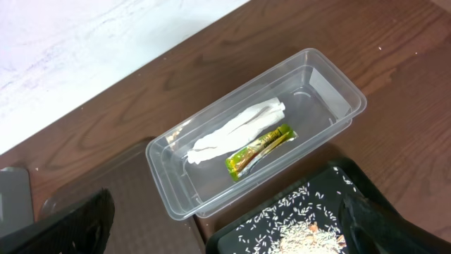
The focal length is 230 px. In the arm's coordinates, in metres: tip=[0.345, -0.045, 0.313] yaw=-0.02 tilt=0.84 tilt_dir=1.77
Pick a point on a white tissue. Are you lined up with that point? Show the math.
White tissue: pixel (236, 130)
Spot straight below the gripper: (269, 217)
Gap right in the image ~ -0.047 m
Gap up in the image ~ 0.145 m
Image right, in the arm's axes = (cos(yaw), sin(yaw)) = (cos(-0.02), sin(-0.02)) = (1.000, -0.020)
Image up, in the arm's axes = (-sin(yaw), cos(yaw)) = (0.020, 1.000)
Move = gap right * image right + gap up * image up = -0.047 * (1.000, -0.020) + 0.145 * (0.020, 1.000) = (-0.044, 0.146) m
Target = tip + move = (0.345, -0.045) + (-0.044, 0.146) = (0.301, 0.101) m
Distance to move = sqrt((-0.044)**2 + 0.146**2) = 0.152 m
Lined up (within 0.02 m)? 0.152 >= 0.02, so no
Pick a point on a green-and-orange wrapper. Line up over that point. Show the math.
Green-and-orange wrapper: pixel (260, 149)
Spot straight below the gripper: (269, 217)
Gap right in the image ~ -0.006 m
Gap up in the image ~ 0.109 m
Image right, in the arm's axes = (cos(yaw), sin(yaw)) = (cos(-0.02), sin(-0.02)) = (1.000, -0.020)
Image up, in the arm's axes = (-sin(yaw), cos(yaw)) = (0.020, 1.000)
Move = gap right * image right + gap up * image up = -0.006 * (1.000, -0.020) + 0.109 * (0.020, 1.000) = (-0.004, 0.109) m
Target = tip + move = (0.345, -0.045) + (-0.004, 0.109) = (0.341, 0.064) m
Distance to move = sqrt((-0.004)**2 + 0.109**2) = 0.109 m
Lined up before moving (within 0.02 m)? 0.109 >= 0.02, so no
